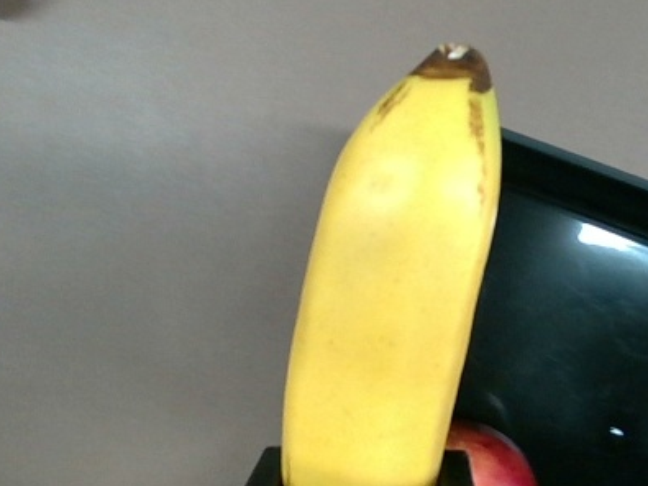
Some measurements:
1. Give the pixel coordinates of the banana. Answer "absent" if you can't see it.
x=391, y=311
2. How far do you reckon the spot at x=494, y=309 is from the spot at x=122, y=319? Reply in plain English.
Close to 0.208 meters.
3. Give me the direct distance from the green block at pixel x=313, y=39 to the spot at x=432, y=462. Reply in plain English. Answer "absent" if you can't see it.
absent
